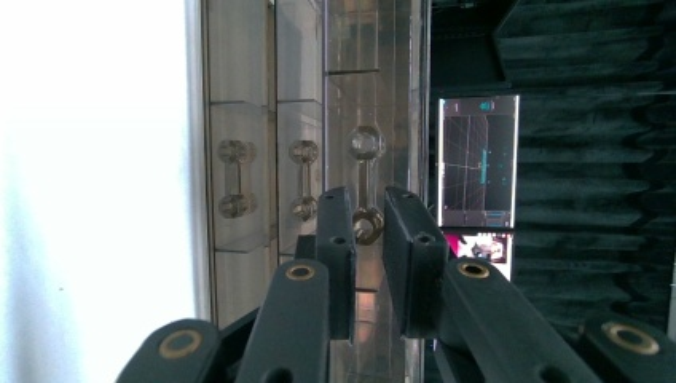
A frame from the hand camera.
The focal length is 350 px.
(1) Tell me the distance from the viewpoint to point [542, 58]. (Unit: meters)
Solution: Approximately 1.676 meters
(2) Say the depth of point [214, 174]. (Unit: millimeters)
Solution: Approximately 165 millimeters
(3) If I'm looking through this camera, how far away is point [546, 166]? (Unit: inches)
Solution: Approximately 68.3 inches
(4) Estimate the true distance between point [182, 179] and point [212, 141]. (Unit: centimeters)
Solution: Approximately 2.4 centimeters
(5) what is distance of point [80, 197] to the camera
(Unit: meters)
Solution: Approximately 0.108 meters
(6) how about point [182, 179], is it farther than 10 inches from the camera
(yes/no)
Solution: No
